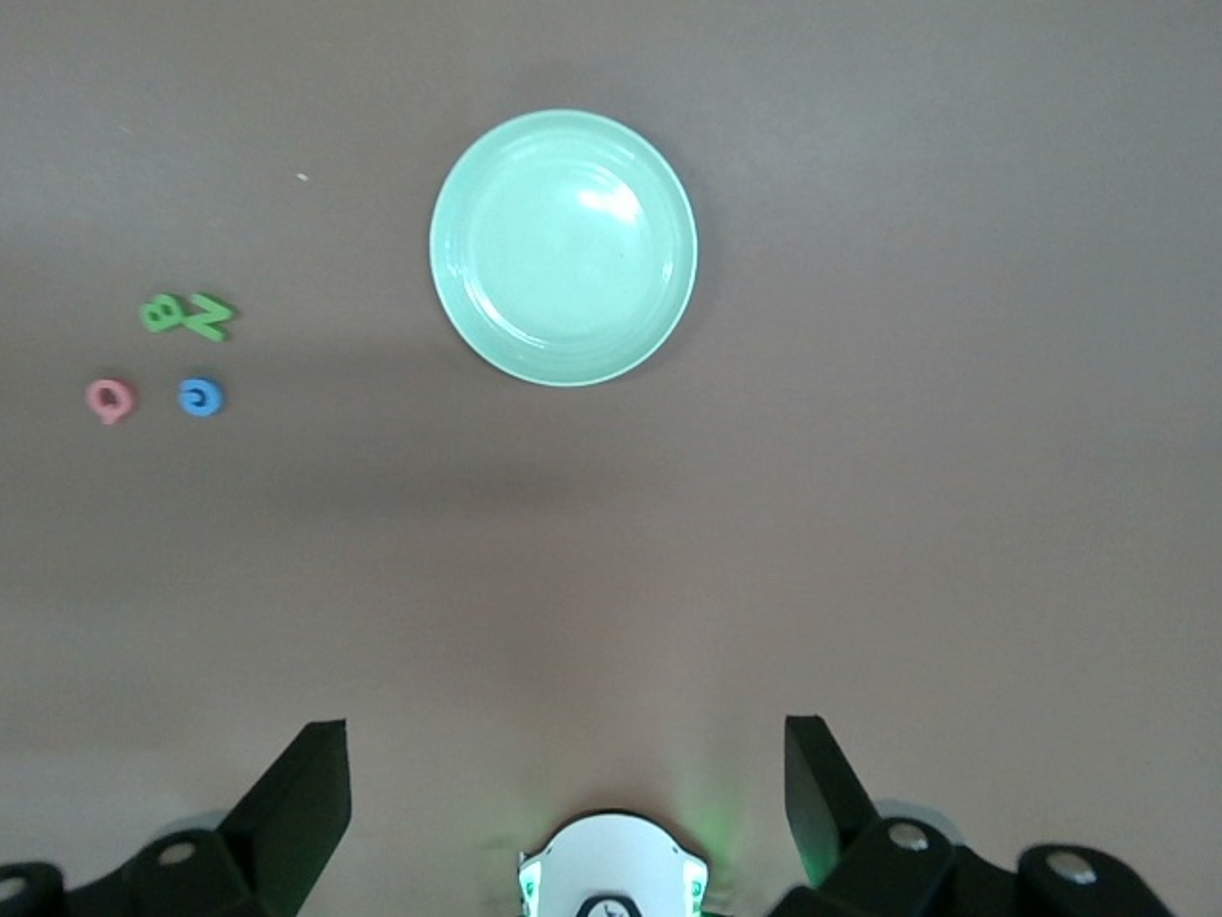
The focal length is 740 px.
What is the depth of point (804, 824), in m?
0.130
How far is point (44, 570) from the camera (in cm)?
66.3
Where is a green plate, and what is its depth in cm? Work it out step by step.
Position in the image: (562, 239)
Opposite edges: (563, 111), (563, 384)
Size in the image = 384 - 111 = 273 px
Physical size: about 19.8 cm
Depth = focal length * physical size / size in the image = 740 * 19.8 / 273 = 53.7 cm
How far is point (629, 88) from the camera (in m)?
0.537
